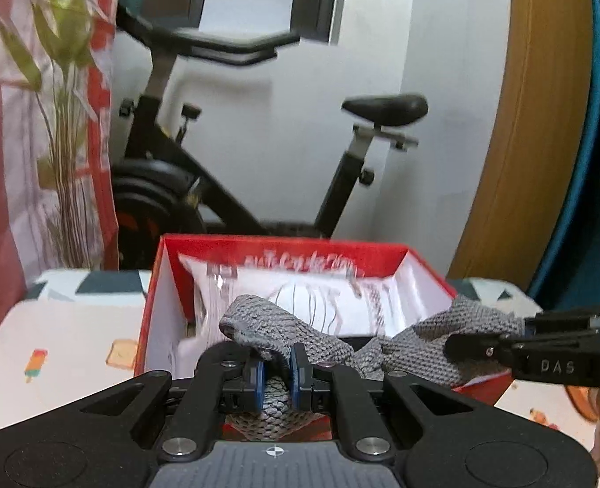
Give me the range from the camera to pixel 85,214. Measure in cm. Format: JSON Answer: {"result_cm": 55}
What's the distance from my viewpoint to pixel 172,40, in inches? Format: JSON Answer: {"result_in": 20}
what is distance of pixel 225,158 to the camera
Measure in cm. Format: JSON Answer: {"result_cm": 108}
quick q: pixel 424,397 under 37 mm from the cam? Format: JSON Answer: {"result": false}
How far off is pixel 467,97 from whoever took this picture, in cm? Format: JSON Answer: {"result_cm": 74}
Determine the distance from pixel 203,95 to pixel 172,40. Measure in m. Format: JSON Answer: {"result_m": 0.49}
